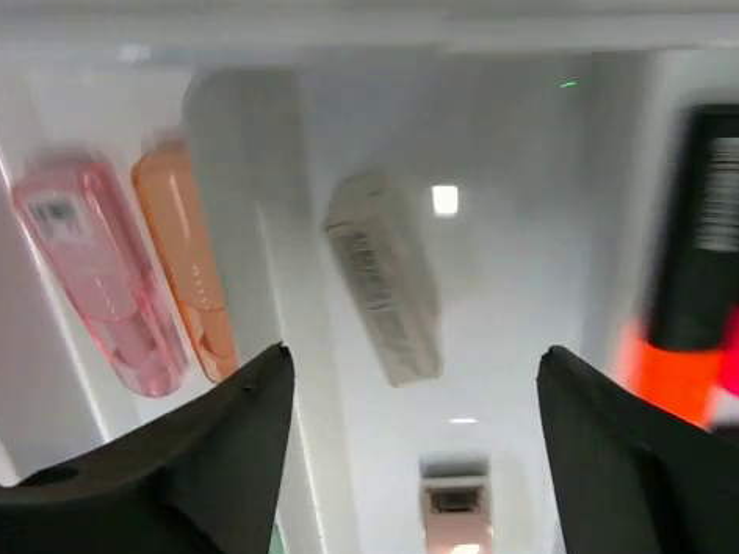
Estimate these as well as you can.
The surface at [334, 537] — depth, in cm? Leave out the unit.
26.8
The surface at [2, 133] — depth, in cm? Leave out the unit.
18.6
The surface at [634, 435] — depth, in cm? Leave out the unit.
8.7
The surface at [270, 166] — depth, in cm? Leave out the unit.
18.0
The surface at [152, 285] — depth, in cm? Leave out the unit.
20.3
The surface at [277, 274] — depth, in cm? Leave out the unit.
20.0
